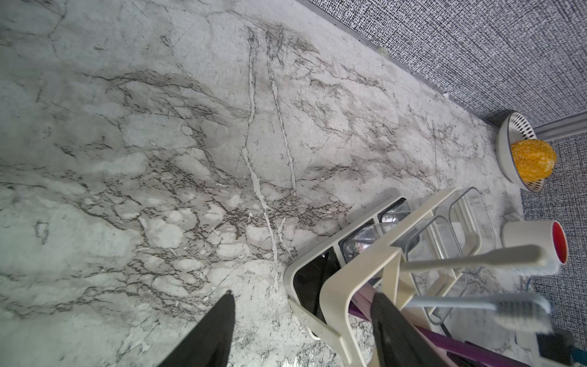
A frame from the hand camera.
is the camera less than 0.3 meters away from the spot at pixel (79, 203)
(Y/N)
Y
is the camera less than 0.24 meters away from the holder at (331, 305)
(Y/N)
Y
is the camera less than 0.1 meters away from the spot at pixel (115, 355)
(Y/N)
N
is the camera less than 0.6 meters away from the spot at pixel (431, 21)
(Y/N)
Y
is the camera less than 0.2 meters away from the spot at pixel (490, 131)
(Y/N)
N
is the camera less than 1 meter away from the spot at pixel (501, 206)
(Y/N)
Y
